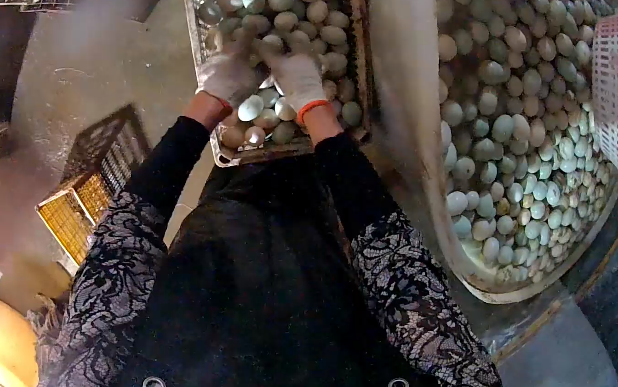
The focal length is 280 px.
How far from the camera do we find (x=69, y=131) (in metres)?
0.94

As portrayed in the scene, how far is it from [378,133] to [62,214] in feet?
4.66

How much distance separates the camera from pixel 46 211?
90.4 cm

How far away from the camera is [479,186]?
457mm

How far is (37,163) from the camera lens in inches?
37.48

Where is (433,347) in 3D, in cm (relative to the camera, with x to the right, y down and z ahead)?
(10.9, 12.4, 19.1)

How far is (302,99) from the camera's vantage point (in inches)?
14.58

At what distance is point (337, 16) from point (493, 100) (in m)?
0.32

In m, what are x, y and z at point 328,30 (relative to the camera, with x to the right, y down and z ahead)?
(0.048, -0.300, 0.464)

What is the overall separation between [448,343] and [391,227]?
15.9 cm

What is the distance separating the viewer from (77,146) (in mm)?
990

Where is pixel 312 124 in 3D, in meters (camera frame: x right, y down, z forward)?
(0.007, -0.095, 0.380)

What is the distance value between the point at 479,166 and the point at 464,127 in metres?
0.09

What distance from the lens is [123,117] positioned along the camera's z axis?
989 mm

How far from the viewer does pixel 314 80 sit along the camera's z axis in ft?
1.24

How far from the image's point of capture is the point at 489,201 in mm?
482
